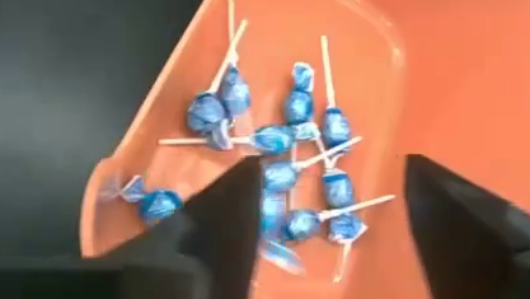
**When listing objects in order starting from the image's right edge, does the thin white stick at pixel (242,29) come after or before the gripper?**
after

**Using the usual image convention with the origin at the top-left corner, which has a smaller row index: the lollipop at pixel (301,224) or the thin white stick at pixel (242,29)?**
the thin white stick

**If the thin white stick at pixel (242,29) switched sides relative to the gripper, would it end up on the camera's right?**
yes

